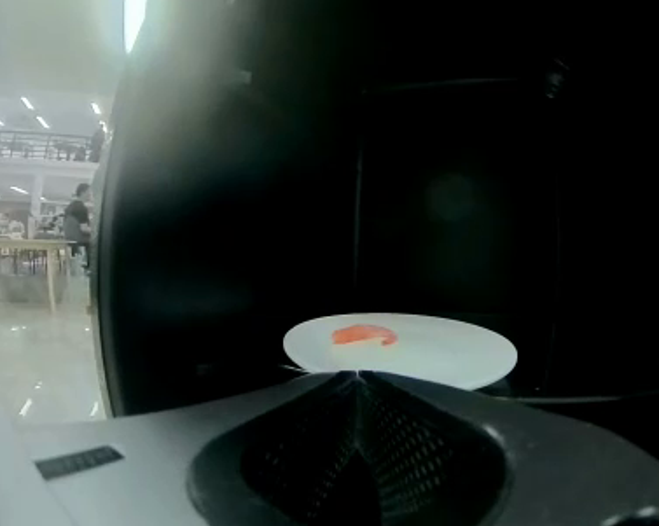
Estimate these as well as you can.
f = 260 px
range to the spot at pixel (142, 301) (centimetres): 13.2
lens-to-spot at pixel (158, 51) distance (centimetres): 10.8
farther from viewpoint the spot at pixel (252, 145) vs the spot at pixel (159, 173): spot at pixel (252, 145)
